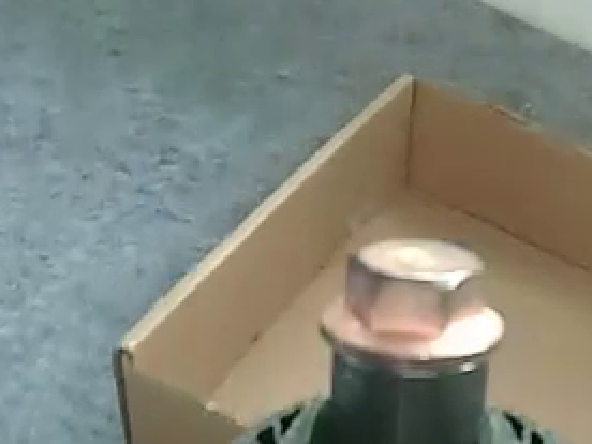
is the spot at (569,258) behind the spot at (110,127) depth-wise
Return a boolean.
false
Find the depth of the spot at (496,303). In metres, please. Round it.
0.33
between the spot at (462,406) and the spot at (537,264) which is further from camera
spot at (537,264)
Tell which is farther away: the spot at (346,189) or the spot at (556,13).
spot at (556,13)
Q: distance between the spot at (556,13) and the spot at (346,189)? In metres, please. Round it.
0.19
